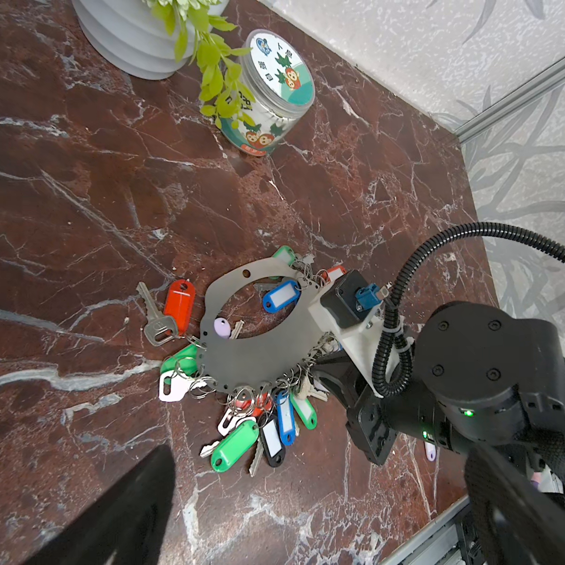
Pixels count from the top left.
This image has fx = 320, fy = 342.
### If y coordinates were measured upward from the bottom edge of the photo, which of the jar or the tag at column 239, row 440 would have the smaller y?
the tag

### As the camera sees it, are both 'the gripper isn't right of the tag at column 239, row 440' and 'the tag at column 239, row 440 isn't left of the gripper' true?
no

